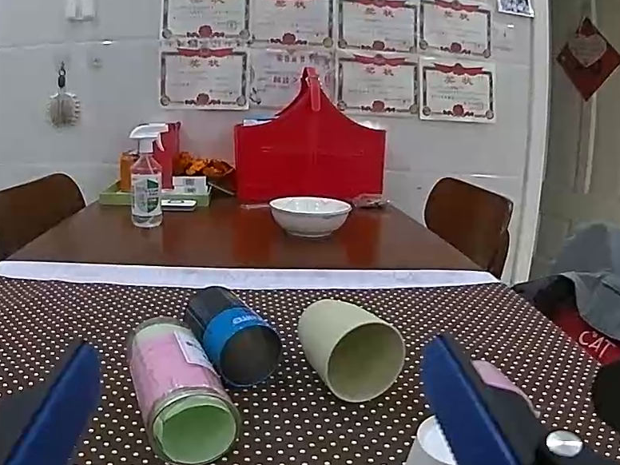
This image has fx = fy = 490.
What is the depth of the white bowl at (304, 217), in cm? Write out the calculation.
Real size ≈ 14.6 cm
Edge pixels: (273, 217), (347, 217)
Size in pixels = 347 - 273 = 74 px
Depth = focal length * real size / size in pixels = 490 * 14.6 / 74 = 96.7 cm
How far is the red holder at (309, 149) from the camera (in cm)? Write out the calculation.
Real size ≈ 40.8 cm
Edge pixels: (235, 136), (384, 133)
Size in pixels = sqrt((384 - 235)^2 + (136 - 133)^2) = 149 px
Depth = focal length * real size / size in pixels = 490 * 40.8 / 149 = 134.2 cm
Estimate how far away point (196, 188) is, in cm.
134.5
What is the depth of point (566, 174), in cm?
224.2
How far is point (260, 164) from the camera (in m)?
1.318
